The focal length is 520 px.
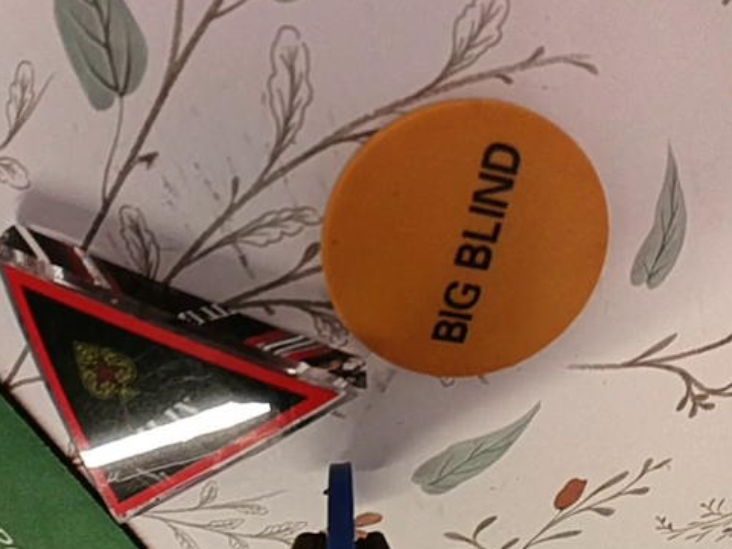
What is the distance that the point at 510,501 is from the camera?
0.369 ft

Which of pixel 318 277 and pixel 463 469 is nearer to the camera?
pixel 318 277

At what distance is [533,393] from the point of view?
99 mm

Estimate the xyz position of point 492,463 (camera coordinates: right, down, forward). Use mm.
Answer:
(28, 41, 106)

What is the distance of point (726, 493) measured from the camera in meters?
0.122

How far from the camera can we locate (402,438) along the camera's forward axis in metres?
0.101

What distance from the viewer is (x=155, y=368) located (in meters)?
0.080

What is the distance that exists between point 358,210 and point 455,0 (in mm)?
35

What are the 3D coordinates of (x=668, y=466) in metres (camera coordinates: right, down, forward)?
(0.079, 0.049, 0.113)

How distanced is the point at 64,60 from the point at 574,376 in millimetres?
109

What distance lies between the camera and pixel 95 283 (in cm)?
7.6

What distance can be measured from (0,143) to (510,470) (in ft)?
0.399

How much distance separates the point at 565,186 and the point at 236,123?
0.171ft

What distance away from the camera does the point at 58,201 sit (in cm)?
7.7

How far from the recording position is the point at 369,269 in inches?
3.23

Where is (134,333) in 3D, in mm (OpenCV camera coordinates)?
(-37, 9, 77)

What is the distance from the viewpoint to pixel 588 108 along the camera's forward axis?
7.6cm

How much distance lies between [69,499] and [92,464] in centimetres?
2.9

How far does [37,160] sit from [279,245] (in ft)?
0.146

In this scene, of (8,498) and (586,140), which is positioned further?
(8,498)

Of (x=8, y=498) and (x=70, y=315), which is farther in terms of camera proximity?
(x=8, y=498)
